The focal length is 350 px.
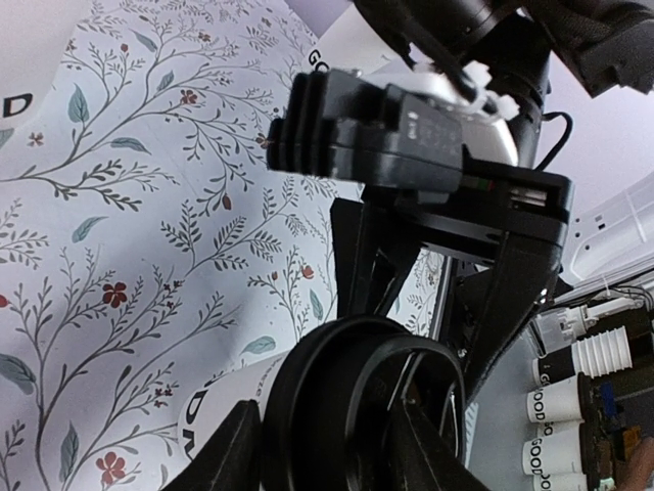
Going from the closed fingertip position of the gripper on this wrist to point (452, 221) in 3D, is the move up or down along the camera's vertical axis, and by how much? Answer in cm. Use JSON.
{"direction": "up", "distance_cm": 5.9}

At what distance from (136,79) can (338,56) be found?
22.3 cm

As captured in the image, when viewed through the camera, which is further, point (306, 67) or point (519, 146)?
point (306, 67)

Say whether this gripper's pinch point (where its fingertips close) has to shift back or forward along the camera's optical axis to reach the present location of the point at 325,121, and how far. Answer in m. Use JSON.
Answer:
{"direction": "back", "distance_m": 0.025}

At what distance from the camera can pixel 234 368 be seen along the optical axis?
0.625 ft

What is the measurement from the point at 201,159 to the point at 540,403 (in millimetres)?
655

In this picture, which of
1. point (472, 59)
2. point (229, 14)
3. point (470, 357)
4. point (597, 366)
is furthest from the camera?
point (597, 366)

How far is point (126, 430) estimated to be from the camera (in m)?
0.133

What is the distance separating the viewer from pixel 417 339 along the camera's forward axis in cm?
10.5

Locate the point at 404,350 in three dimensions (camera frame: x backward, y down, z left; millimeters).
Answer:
(-100, 33, -24)

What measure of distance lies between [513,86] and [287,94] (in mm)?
250

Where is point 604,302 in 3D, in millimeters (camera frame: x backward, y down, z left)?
(-977, 226, -1023)

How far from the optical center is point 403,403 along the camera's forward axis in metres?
0.087

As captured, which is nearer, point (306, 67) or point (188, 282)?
point (188, 282)

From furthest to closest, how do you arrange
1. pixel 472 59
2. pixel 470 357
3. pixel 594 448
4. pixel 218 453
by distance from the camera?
1. pixel 594 448
2. pixel 472 59
3. pixel 470 357
4. pixel 218 453

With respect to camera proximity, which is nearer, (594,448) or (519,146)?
(519,146)

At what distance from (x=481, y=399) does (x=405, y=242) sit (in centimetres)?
34.1

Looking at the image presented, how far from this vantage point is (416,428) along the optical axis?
0.075 meters

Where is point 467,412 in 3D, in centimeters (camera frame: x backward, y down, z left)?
(-35.6, 20.4, -17.0)

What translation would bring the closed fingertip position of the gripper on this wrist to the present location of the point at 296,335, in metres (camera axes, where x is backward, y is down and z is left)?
(-0.140, 0.013, 0.019)

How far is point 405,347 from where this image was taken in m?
0.100

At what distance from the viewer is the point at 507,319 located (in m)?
0.111

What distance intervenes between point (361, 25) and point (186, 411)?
36.4cm

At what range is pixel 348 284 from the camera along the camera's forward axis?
6.03 inches

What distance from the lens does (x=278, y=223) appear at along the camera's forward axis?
0.857ft

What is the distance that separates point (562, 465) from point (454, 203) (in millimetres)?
557

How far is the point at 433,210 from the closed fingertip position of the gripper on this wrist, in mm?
86
